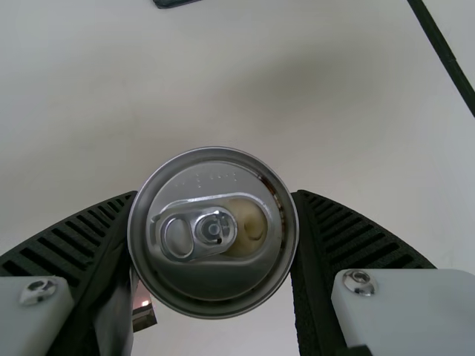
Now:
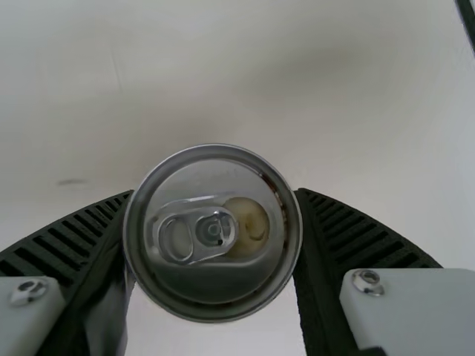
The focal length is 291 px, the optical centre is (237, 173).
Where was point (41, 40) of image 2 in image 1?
[71, 99]
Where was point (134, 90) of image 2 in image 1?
[149, 130]
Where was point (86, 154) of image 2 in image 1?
[114, 187]
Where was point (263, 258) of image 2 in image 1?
moved
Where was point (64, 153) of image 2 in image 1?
[96, 188]
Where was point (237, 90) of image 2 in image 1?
[234, 120]
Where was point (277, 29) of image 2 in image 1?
[263, 65]
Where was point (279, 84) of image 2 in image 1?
[269, 111]
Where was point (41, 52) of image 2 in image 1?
[72, 108]
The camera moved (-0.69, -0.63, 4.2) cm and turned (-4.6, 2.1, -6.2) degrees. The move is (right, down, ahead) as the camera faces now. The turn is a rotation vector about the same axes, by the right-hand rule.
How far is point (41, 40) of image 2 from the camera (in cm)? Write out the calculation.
Match in image 1: (71, 99)
Lens distortion: small
With the camera's turn undone = (71, 99) rotated by (4.6, -2.1, 6.2) degrees = (63, 52)
Disparity in x = 63 − 41 = 22 px
Pixels from centre = 63 − 237 = -174 px
Depth = (focal length × move right − pixels from centre × move ahead) / disparity = (291 × (-0.69) − (-174) × 4.2) / 22 = (-200.79 − (-730.8)) / 22 = 530.01 / 22 = 24.1 cm
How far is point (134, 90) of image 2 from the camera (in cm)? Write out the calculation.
Match in image 1: (149, 130)
Lens distortion: small
With the camera's turn undone = (149, 130) rotated by (4.6, -2.1, 6.2) degrees = (142, 95)
Disparity in x = 142 − 134 = 8 px, too small to triangulate
Depth ≈ 24.5 cm
